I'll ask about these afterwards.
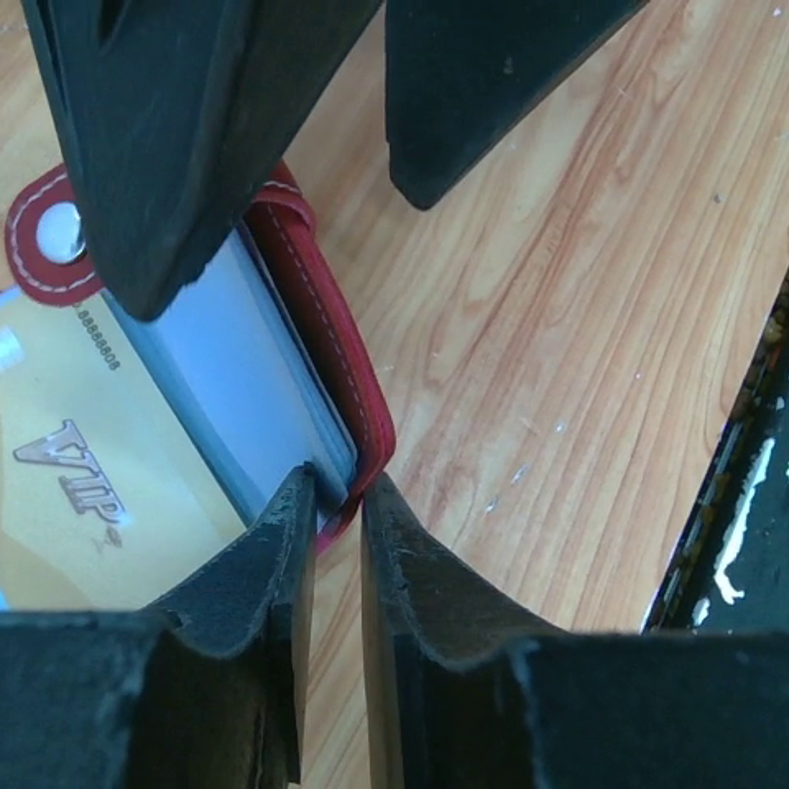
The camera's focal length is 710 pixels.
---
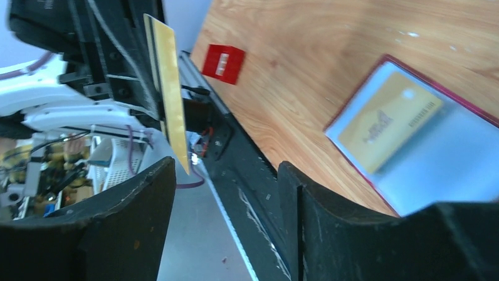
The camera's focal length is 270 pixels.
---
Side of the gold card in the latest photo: left.
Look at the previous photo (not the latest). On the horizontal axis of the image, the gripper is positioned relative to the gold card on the right.
